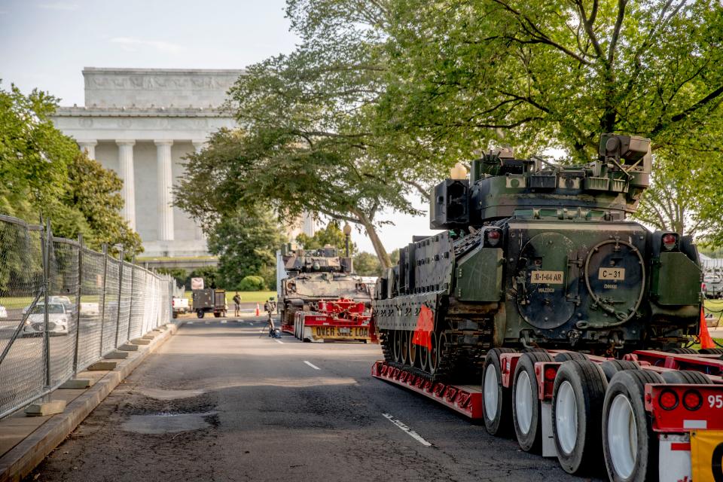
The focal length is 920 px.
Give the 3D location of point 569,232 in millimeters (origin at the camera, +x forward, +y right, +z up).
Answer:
(11102, 2524, 105)

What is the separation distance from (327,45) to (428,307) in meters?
23.7

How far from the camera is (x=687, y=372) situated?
23.2 ft

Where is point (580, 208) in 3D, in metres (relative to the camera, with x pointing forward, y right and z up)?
(11.82, 2.82, 0.41)

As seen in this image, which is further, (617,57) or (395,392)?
(617,57)

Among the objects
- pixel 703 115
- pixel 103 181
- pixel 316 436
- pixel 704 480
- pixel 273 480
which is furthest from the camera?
pixel 103 181

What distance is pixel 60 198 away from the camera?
5750 centimetres

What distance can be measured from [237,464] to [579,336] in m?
4.77

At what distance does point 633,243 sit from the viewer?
1113 cm

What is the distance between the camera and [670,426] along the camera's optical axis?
6.32m

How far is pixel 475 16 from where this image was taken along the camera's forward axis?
22.2 metres

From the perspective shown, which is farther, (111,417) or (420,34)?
(420,34)

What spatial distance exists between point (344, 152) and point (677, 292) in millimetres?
25293

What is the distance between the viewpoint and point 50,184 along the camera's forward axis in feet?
141

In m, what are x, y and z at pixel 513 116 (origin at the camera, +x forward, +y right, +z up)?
(24.33, 4.03, 3.31)

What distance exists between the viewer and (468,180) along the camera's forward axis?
1388 centimetres

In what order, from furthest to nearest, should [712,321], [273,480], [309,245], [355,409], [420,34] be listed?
1. [309,245]
2. [712,321]
3. [420,34]
4. [355,409]
5. [273,480]

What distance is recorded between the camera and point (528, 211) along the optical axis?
11953 mm

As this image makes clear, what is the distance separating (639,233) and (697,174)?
15759 mm

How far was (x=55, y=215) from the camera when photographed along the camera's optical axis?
54.0 meters

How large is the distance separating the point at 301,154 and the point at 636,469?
95.4ft

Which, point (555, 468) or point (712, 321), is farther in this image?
point (712, 321)

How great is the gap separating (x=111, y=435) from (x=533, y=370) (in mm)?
4665
